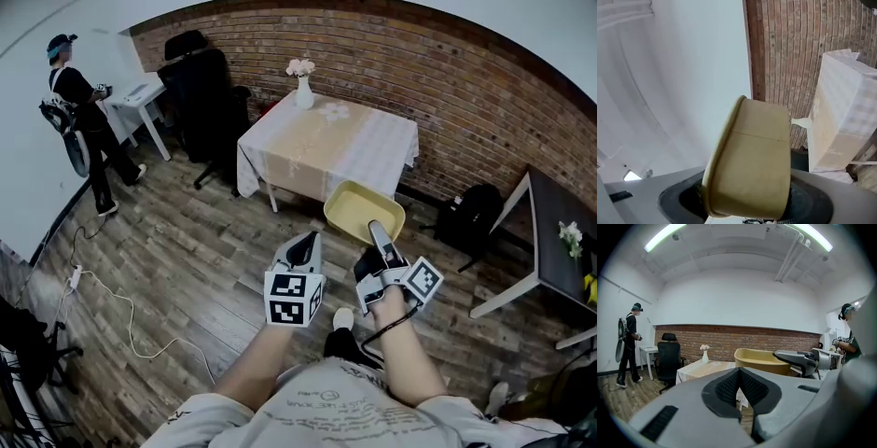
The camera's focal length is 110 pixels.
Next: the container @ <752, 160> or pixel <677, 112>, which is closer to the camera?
the container @ <752, 160>
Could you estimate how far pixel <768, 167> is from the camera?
7.8 cm
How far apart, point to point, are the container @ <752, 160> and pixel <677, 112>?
253.3 cm
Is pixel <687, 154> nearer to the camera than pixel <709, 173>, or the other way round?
pixel <709, 173>
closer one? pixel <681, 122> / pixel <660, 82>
pixel <660, 82>
